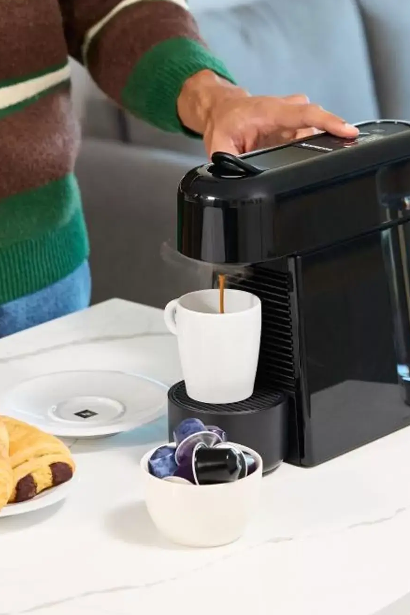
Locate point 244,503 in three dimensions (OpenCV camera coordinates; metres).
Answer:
(0.03, 0.15, 1.20)

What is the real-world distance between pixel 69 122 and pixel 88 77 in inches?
59.8

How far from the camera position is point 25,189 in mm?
1814

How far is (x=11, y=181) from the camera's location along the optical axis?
1.79 metres

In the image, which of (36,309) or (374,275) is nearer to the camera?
(374,275)

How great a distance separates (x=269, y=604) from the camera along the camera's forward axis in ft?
3.72

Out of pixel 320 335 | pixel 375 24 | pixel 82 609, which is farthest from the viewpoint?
pixel 375 24

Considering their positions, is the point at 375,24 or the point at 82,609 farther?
the point at 375,24

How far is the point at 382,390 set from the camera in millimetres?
1410

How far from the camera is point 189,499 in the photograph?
1.18 meters

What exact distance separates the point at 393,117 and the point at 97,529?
2791mm

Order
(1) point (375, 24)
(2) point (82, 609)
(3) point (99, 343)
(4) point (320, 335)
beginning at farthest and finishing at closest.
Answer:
1. (1) point (375, 24)
2. (3) point (99, 343)
3. (4) point (320, 335)
4. (2) point (82, 609)

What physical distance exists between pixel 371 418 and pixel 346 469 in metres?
0.07

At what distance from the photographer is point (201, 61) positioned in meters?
1.77

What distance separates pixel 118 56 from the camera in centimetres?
183

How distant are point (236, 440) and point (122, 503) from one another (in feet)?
0.35

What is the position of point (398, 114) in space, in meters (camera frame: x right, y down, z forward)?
(0.48, -0.48, 3.93)

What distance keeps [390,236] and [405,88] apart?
259cm

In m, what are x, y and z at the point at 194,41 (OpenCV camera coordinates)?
(-0.01, -0.30, 1.82)

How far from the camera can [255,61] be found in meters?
3.55

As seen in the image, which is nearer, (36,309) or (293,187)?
(293,187)

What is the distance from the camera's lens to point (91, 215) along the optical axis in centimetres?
332

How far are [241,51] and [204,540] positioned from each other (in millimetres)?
2441
